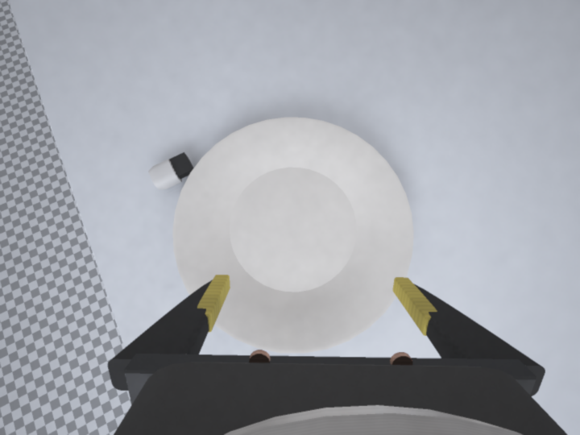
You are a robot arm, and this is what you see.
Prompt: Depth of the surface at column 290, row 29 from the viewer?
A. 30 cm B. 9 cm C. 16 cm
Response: A.

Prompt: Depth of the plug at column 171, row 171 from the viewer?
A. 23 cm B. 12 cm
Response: A.

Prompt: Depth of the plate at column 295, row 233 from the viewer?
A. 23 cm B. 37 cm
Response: A.

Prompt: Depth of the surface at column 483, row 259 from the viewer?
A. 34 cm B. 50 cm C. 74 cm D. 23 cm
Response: D.

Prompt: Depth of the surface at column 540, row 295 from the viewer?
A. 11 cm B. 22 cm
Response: B.

